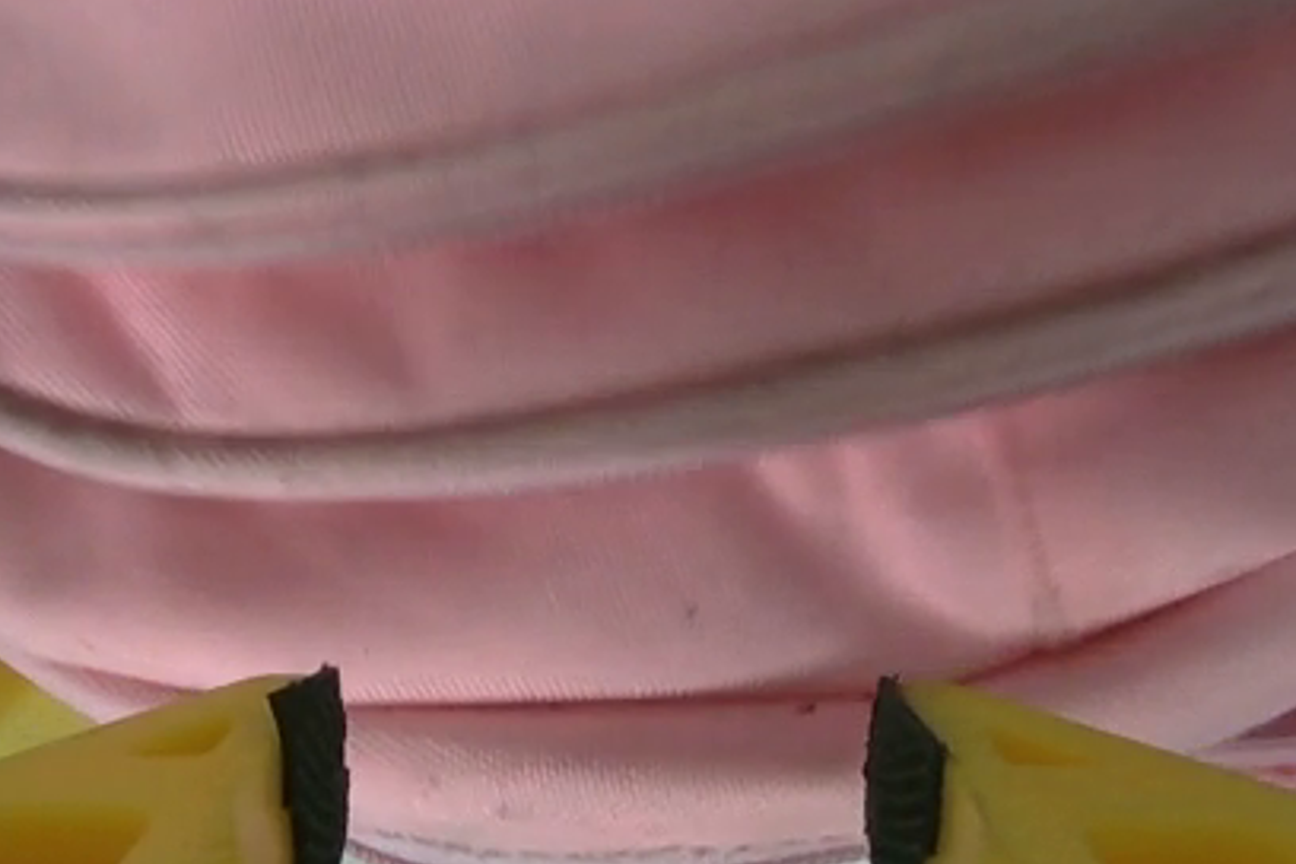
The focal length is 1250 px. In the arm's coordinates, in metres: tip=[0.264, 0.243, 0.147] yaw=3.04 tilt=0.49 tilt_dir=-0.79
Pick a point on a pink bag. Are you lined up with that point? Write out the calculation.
Pink bag: pixel (621, 141)
Where the gripper would land: (739, 578)
Error right in the picture: about -0.009 m
Error up in the picture: about 0.043 m
Picture right, in the arm's axes = (cos(yaw), sin(yaw)) = (cos(3.04), sin(3.04)) = (-0.995, 0.101)
Picture up, in the arm's axes = (-sin(yaw), cos(yaw)) = (-0.101, -0.995)
Move = error right * picture right + error up * picture up = -0.009 * (-0.995, 0.101) + 0.043 * (-0.101, -0.995) = (0.005, -0.044) m
Goal = tip + move = (0.264, 0.243) + (0.005, -0.044) = (0.269, 0.199) m
Distance to move = sqrt(0.005^2 + (-0.044)^2) = 0.044 m
Lined up (within 0.02 m)? 0.044 >= 0.02, so no
